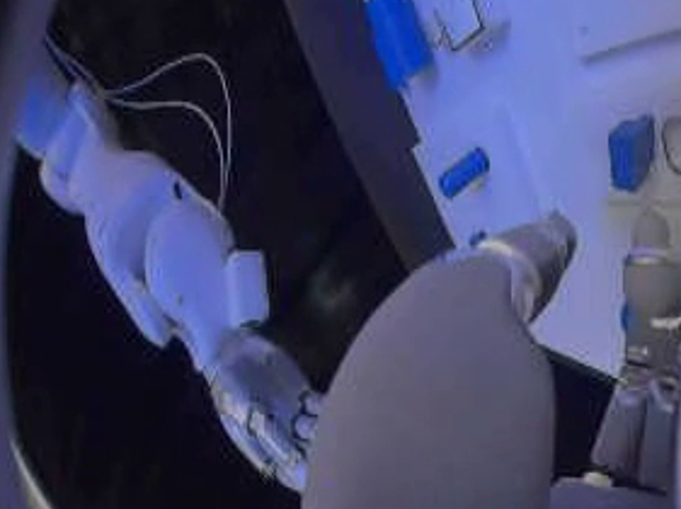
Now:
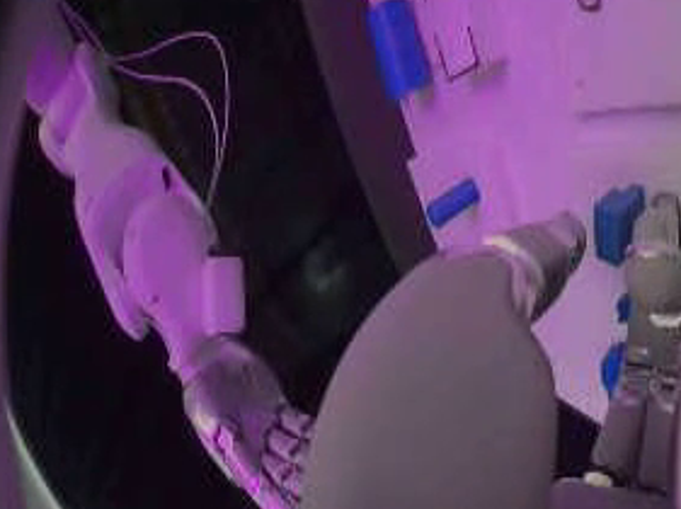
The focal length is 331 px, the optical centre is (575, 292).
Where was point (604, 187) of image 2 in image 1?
[616, 121]
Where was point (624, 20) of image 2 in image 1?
out of view
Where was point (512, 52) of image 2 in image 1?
[514, 13]
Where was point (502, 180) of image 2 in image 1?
[511, 143]
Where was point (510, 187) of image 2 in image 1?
[520, 147]
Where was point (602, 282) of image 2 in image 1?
[617, 224]
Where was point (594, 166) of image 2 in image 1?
[603, 106]
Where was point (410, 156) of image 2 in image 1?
[414, 142]
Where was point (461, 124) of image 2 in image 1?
[466, 96]
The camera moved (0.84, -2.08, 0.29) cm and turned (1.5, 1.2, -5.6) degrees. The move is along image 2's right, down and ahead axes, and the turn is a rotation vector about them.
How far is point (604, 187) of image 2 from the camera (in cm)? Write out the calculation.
Same point in image 1: (616, 121)
Lens distortion: too large to triangulate
Estimated depth ≈ 16.0 cm
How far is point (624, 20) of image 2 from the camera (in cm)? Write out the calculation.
Same point in image 1: out of view, so can't triangulate
Estimated depth ≈ 11.4 cm
